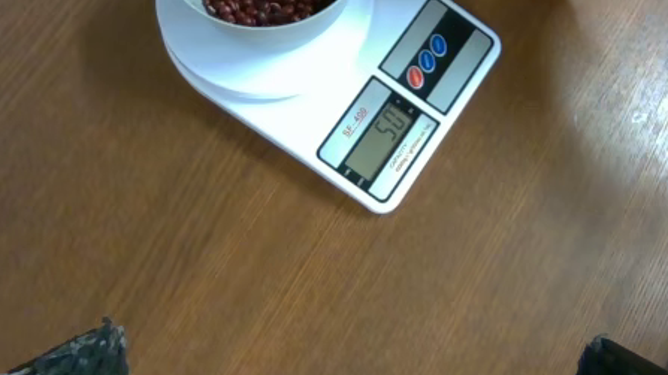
Relative to my fingers, the scale @ x=396, y=99 is on my right.
Judging by eye, the scale @ x=396, y=99 is 32 cm from the camera.
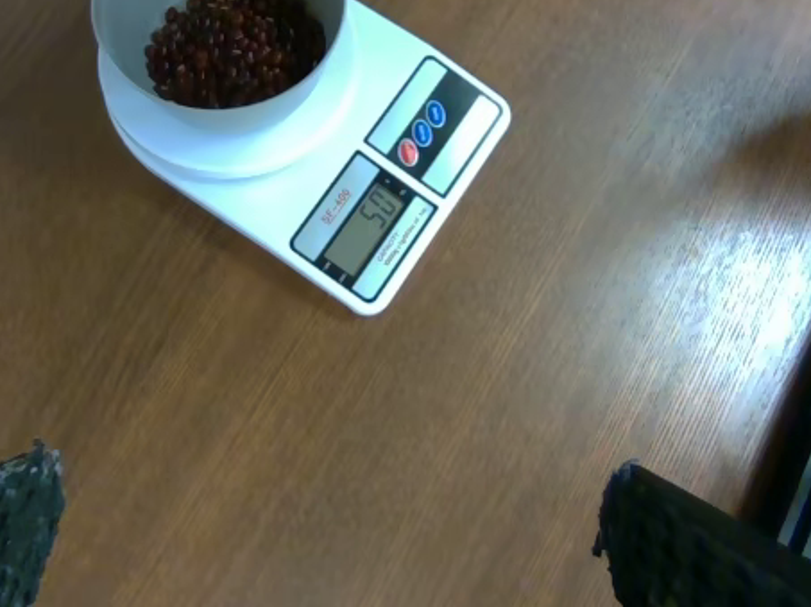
Relative to my fingers, the beans @ x=235, y=40 are on my left.
Judging by eye, the beans @ x=235, y=40 are 31 cm from the camera.
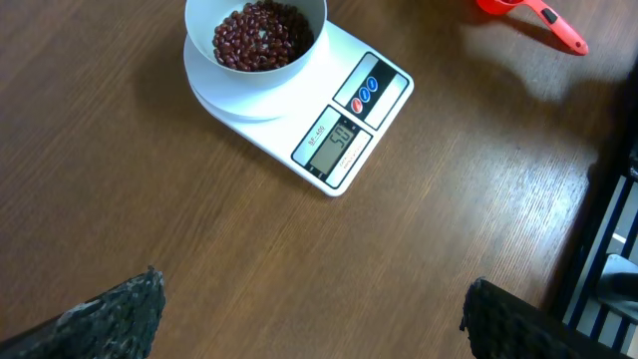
Relative to my fingers, the beans @ x=261, y=36 are on my left.
Judging by eye, the beans @ x=261, y=36 are 31 cm from the camera.
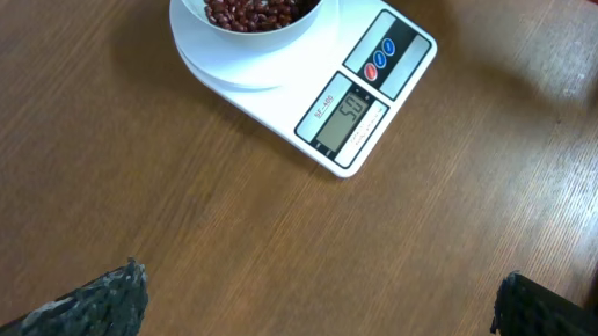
Relative to my fingers, the scale @ x=402, y=48 is on my right.
Judging by eye, the scale @ x=402, y=48 is 33 cm from the camera.
